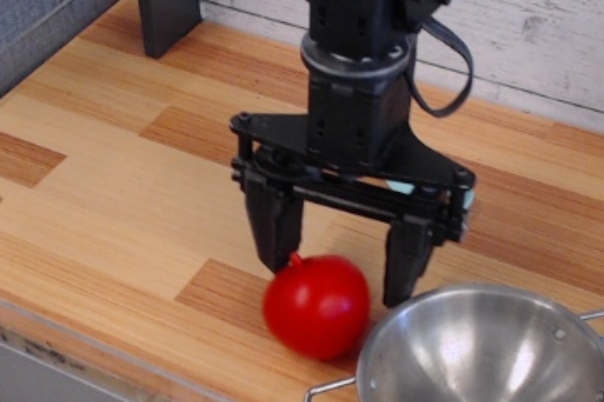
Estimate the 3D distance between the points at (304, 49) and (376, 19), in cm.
3.2
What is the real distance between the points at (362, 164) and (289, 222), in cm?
6.1
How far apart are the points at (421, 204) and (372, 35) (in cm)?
7.4
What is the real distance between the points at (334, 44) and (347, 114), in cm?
2.8
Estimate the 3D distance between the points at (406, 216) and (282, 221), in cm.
5.9
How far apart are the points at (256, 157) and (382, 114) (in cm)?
6.3
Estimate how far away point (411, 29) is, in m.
0.355
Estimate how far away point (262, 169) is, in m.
0.410
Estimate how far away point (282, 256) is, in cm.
44.0
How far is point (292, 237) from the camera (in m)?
0.446
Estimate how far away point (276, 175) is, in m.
0.413
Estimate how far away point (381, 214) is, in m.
0.407
